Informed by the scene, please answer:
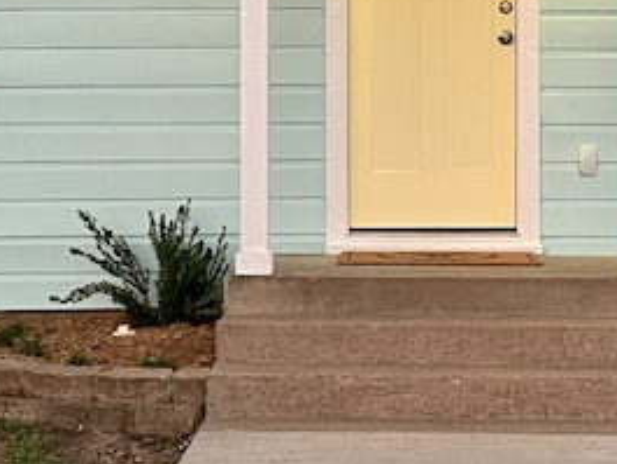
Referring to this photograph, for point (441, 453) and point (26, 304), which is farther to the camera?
point (26, 304)

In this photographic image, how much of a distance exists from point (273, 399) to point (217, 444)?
39 cm

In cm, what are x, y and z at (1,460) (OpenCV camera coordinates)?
(-105, 78, 504)

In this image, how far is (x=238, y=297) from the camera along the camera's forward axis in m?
5.63

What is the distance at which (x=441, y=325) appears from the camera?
539 cm

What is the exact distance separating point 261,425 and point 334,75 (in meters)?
1.84

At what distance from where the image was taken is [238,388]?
5.29 m

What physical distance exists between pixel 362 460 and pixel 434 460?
24cm

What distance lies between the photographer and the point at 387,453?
15.8 feet

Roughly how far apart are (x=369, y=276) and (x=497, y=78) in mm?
1321

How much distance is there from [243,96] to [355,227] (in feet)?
3.58

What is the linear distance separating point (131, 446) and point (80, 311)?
1397mm

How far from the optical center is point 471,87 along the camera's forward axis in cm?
646

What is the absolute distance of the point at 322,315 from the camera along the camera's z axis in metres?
5.59

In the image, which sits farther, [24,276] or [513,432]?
[24,276]

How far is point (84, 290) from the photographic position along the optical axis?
6346mm

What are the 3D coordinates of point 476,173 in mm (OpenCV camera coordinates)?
(772, -267, 6485)

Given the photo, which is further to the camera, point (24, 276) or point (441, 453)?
point (24, 276)

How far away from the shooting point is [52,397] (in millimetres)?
5463

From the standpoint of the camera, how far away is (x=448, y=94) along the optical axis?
6.47 m

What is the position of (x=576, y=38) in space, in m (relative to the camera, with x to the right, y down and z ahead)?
(1.20, -0.87, 6.27)
